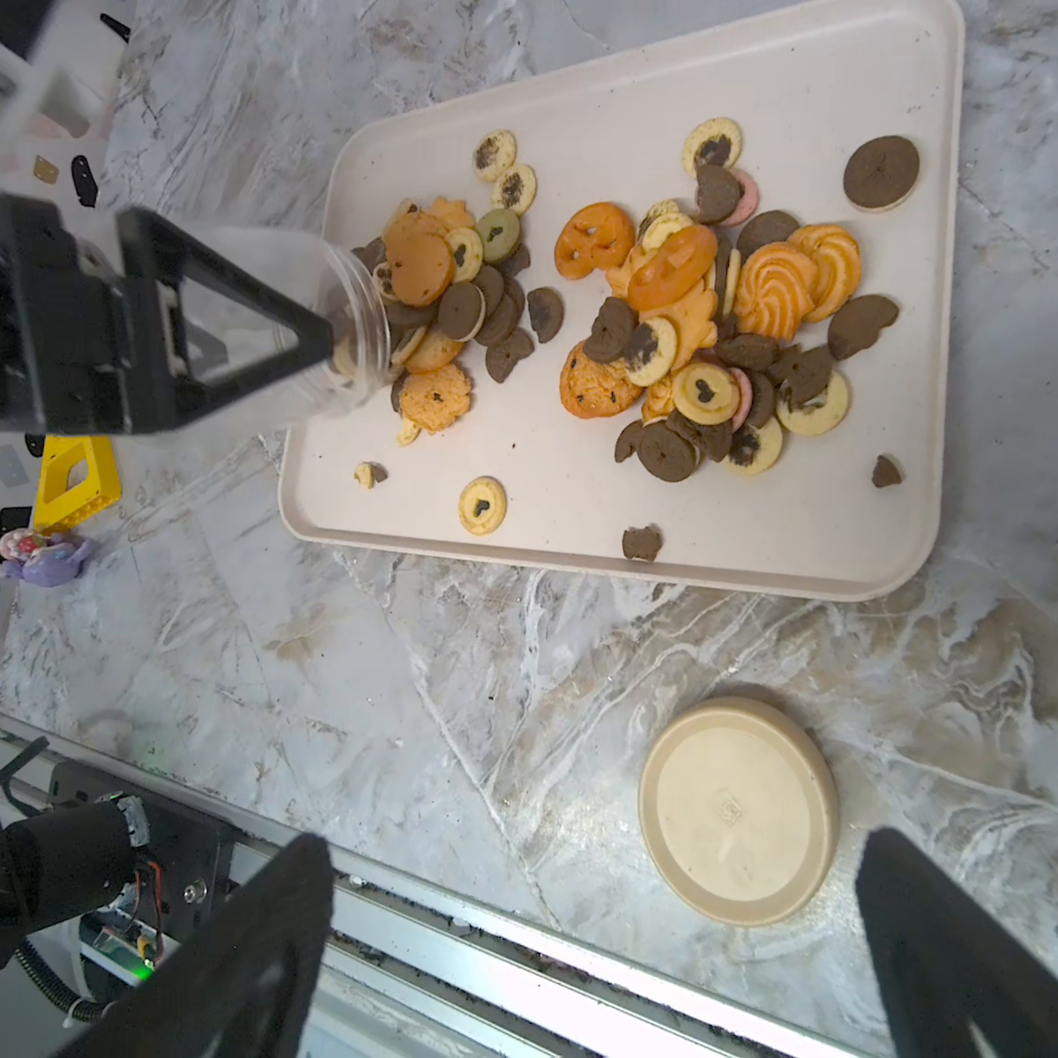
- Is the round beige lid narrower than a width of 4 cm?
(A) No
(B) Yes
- A
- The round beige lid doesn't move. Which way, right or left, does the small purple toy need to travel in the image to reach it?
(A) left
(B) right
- B
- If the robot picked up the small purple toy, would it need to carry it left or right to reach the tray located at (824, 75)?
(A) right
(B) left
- A
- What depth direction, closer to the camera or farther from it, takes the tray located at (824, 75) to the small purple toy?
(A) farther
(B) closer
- A
